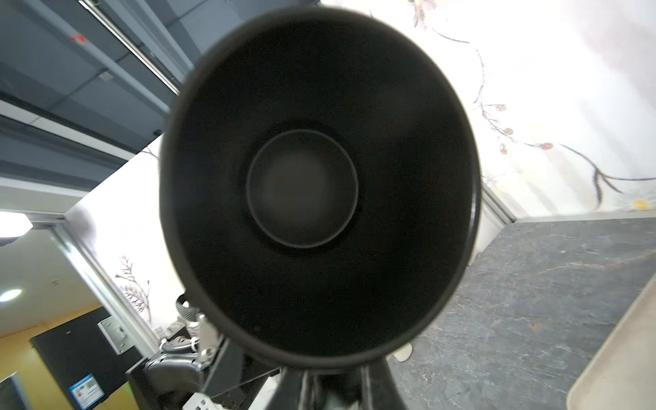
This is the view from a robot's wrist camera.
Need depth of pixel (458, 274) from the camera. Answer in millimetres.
66 millimetres.
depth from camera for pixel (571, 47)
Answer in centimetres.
39.4 centimetres.
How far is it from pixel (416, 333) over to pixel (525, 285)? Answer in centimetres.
60.4 centimetres.
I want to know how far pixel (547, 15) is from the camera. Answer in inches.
15.5 inches.
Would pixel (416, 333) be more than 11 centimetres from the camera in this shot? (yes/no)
No.
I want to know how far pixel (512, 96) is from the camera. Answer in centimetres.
52.3 centimetres.
